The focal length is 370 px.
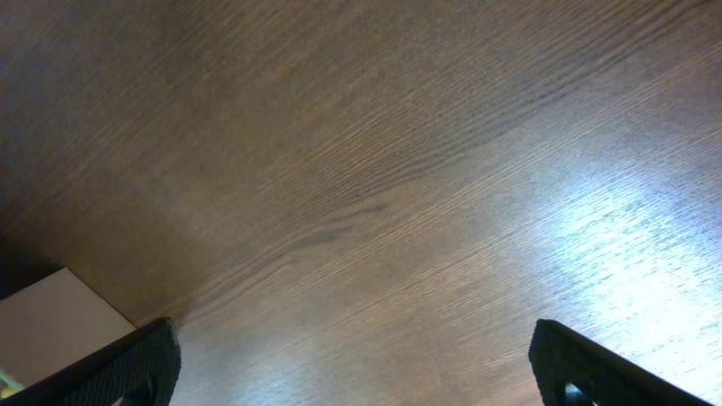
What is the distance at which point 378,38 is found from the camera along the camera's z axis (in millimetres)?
270

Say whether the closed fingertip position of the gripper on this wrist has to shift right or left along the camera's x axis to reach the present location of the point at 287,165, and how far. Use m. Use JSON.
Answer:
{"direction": "left", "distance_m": 0.059}

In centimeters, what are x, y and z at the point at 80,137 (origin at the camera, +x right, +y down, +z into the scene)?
(-24.5, -5.7, 32.1)

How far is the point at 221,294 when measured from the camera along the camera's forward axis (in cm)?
35.3

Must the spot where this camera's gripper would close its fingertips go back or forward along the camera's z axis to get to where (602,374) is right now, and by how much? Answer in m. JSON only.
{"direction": "back", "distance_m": 0.026}

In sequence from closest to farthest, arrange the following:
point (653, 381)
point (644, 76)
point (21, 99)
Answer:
point (653, 381) → point (644, 76) → point (21, 99)

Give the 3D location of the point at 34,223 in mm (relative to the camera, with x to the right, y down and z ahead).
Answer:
(-316, 22, 354)

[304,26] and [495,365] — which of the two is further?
[495,365]

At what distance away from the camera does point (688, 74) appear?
0.253 meters

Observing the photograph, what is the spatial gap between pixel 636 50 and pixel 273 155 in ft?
0.912

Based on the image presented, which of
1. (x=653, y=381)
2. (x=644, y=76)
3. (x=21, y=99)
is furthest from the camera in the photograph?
(x=21, y=99)

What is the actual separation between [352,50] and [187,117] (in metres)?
0.148

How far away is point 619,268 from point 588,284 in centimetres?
2.7

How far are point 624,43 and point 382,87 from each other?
0.170 meters

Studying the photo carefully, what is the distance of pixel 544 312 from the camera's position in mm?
320

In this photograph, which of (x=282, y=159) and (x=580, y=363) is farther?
(x=282, y=159)

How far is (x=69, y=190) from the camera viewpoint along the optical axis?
338 millimetres

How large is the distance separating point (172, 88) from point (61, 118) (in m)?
0.111

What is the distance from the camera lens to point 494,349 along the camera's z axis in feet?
1.103

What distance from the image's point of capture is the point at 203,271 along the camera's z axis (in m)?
0.347

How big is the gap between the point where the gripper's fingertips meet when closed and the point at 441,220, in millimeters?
223

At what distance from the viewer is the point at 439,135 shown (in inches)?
11.23

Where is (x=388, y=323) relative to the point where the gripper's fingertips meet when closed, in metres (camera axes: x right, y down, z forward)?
(0.029, 0.078, 0.246)

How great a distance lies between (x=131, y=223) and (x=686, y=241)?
18.75 inches

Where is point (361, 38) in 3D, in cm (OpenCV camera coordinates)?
(0.3, -12.1, 27.1)

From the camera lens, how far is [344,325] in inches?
13.66

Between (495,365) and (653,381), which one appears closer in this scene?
(653,381)
